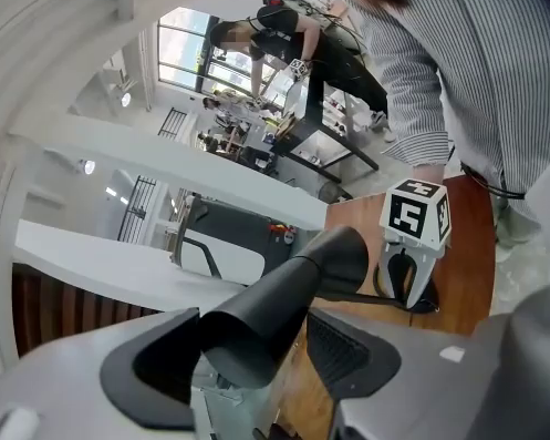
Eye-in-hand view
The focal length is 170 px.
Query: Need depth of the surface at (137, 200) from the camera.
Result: ~5.63 m.
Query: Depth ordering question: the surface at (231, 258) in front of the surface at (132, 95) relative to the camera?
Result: Yes.
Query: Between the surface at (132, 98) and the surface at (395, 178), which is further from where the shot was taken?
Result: The surface at (132, 98).
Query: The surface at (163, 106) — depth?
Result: ~6.30 m.
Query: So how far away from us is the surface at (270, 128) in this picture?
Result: ~1.37 m.
